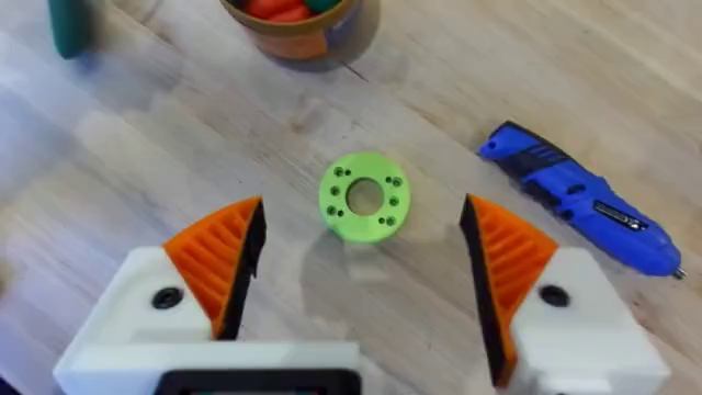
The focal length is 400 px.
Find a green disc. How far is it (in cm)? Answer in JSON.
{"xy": [364, 198], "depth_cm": 40.5}
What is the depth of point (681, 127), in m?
0.41
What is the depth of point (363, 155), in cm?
39.5
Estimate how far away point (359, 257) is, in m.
0.40
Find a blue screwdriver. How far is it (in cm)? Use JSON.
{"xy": [580, 200], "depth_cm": 36.5}
